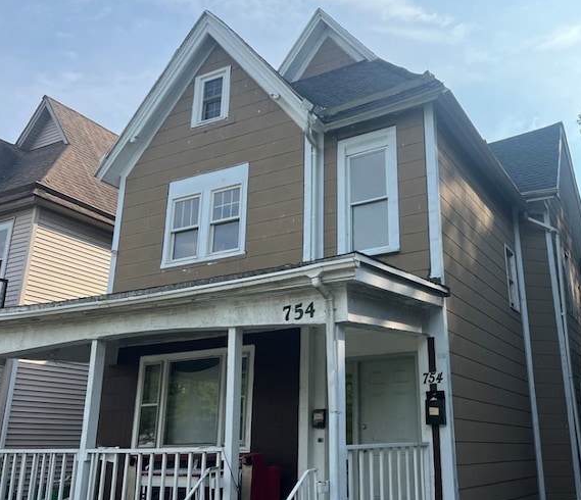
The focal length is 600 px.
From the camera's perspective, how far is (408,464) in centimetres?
685

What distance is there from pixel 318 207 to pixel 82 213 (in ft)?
25.4

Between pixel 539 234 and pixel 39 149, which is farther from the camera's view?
pixel 39 149

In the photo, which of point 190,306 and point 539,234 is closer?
point 190,306

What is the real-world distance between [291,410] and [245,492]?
118cm

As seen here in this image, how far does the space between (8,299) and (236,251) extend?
6.71 meters

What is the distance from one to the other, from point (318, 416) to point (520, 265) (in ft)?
17.6

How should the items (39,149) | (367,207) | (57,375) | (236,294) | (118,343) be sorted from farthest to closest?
1. (39,149)
2. (57,375)
3. (118,343)
4. (367,207)
5. (236,294)

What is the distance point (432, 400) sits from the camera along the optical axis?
268 inches

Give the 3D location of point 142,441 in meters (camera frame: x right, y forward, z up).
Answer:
(-2.27, 9.19, -2.93)

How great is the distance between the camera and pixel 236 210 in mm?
9241

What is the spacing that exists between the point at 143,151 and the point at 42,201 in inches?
166

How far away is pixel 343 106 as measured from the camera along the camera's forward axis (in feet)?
27.6

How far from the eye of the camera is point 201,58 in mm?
10430

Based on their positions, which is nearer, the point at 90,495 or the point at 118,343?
the point at 90,495

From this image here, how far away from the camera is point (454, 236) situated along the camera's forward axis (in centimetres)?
803

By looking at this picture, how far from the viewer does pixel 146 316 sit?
713 cm

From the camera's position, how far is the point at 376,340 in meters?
7.65

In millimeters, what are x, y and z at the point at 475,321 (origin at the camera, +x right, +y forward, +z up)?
(2534, 8261, -987)

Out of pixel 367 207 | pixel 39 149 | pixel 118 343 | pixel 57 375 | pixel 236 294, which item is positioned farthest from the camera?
pixel 39 149

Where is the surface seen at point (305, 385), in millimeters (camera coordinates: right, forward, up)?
(201, 7879, -1773)

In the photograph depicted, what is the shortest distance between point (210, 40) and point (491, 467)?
7982 millimetres

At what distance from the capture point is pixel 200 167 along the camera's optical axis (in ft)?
32.1
